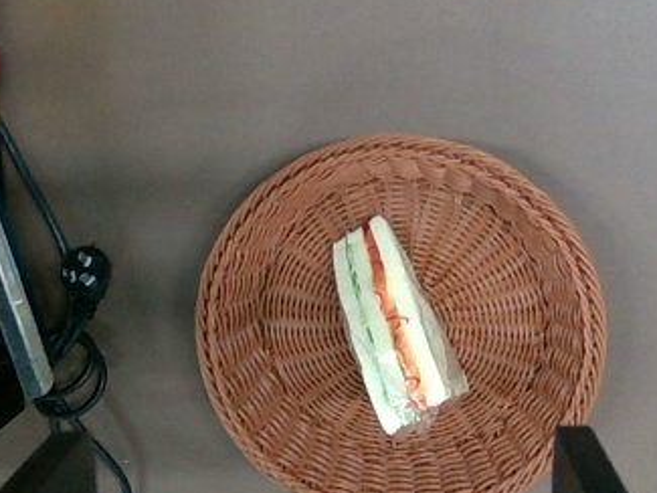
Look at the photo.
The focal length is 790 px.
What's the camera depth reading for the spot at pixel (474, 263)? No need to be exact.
approx. 23 in
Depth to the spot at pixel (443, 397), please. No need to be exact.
approx. 19 in
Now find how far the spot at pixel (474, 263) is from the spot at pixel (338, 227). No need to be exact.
approx. 4 in
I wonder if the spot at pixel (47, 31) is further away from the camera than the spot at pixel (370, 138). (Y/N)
Y
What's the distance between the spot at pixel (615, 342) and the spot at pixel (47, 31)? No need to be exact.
approx. 19 in
